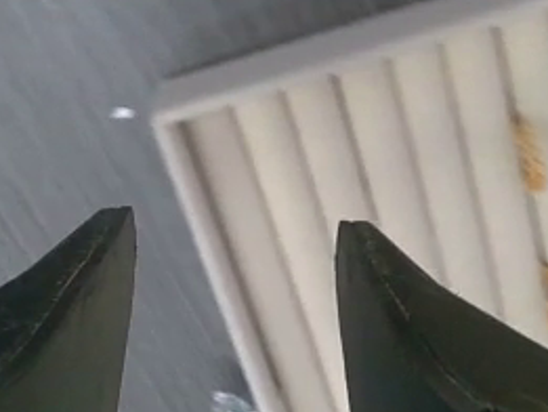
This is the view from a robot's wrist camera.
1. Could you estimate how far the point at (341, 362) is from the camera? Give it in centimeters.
approximately 26.9 cm
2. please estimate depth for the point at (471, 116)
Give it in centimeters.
approximately 23.2 cm
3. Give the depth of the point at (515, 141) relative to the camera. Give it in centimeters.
approximately 23.6 cm
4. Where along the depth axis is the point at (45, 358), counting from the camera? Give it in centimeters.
approximately 8.6 cm
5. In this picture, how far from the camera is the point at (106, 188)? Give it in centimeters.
approximately 25.6 cm
